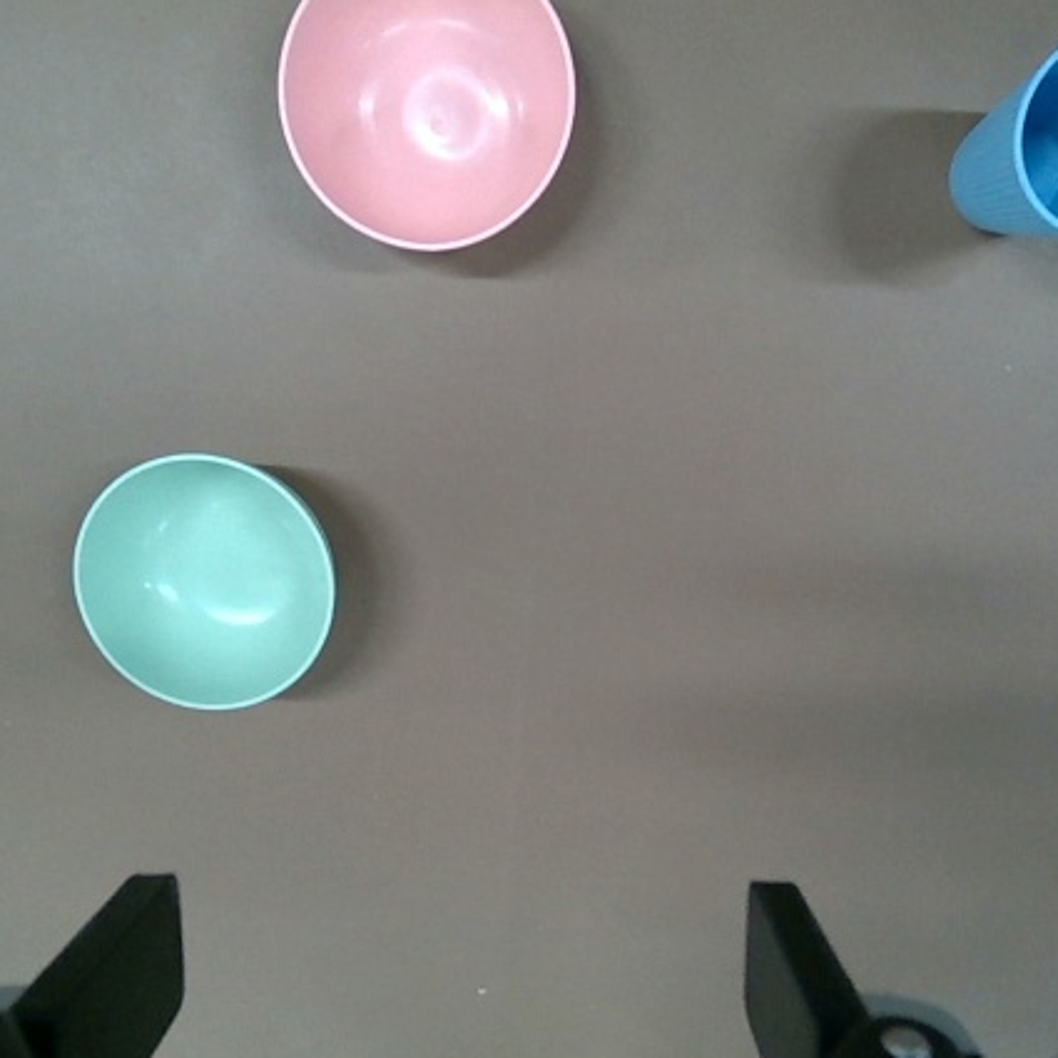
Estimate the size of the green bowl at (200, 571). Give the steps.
Physical span ~ 13.1 cm
Edges: (75, 581), (334, 581)
Apparent span = 334 - 75 = 259 px
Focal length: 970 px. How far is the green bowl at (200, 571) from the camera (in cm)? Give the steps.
Depth = focal length * physical span / apparent span = 970 * 13.1 / 259 = 49.1 cm
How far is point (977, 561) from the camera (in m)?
0.522
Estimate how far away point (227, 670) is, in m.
0.527
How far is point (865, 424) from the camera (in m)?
0.510
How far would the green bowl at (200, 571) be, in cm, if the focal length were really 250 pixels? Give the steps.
Depth = focal length * physical span / apparent span = 250 * 13.1 / 259 = 12.6 cm
